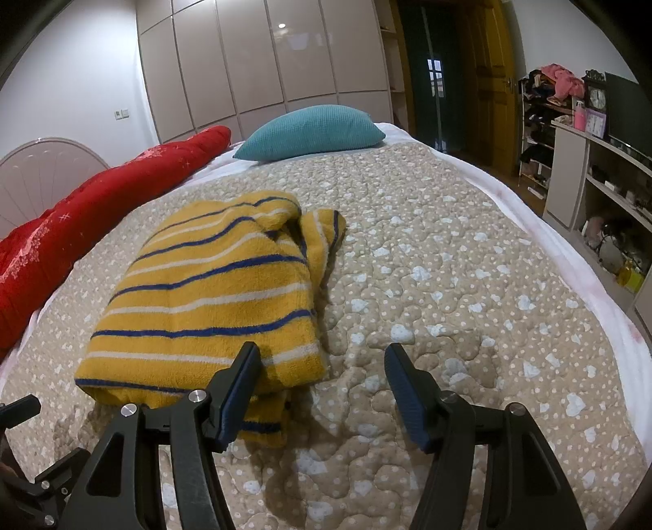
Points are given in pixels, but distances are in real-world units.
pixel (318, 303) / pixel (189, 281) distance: 9.8 cm
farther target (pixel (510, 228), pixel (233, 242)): pixel (510, 228)
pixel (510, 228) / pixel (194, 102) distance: 243.8 cm
